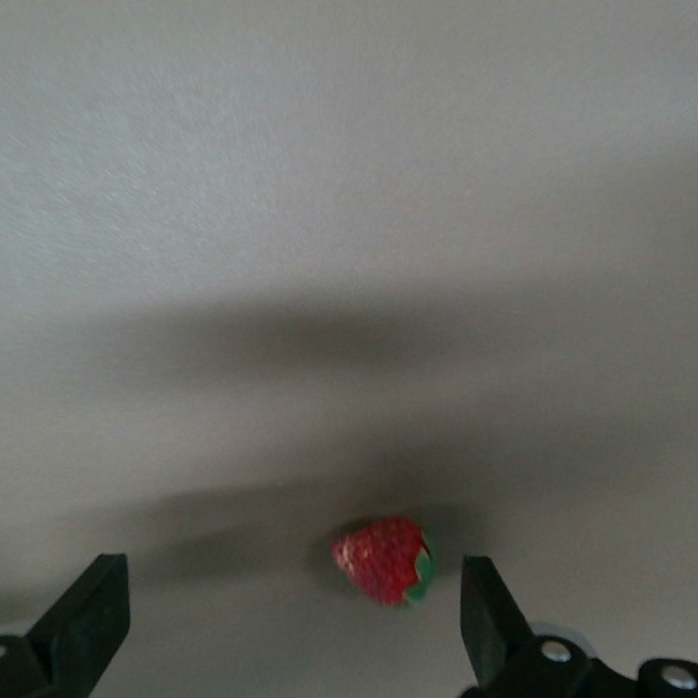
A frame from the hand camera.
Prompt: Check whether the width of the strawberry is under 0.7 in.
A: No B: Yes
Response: A

